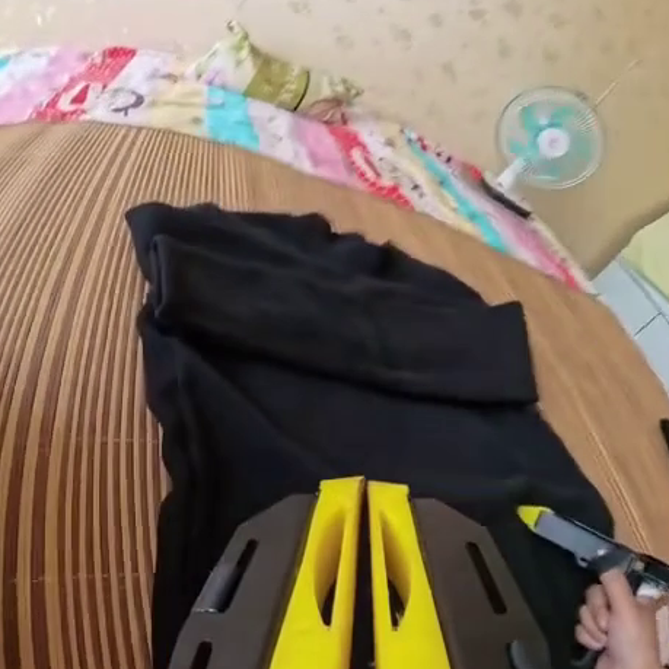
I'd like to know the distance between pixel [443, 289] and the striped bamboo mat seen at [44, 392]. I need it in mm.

498

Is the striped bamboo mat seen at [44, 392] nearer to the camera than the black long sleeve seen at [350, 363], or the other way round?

striped bamboo mat

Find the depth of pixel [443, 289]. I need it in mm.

590

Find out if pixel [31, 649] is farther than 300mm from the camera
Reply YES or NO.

NO

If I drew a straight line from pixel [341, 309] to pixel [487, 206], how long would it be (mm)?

1022

